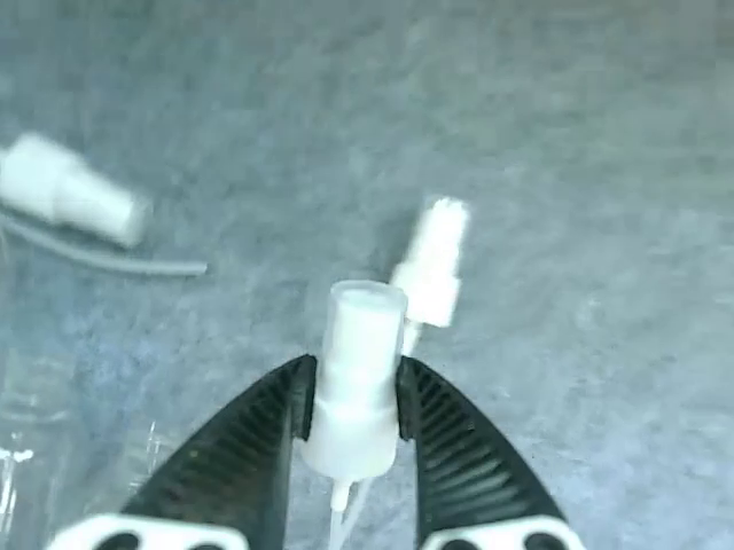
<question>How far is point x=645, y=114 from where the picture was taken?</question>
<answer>0.186 m.</answer>
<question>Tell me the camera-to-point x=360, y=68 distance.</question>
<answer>0.183 m.</answer>
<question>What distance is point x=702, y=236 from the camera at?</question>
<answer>0.189 m.</answer>
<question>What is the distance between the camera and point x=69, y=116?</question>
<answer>0.183 m.</answer>
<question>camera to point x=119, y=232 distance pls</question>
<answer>0.175 m.</answer>
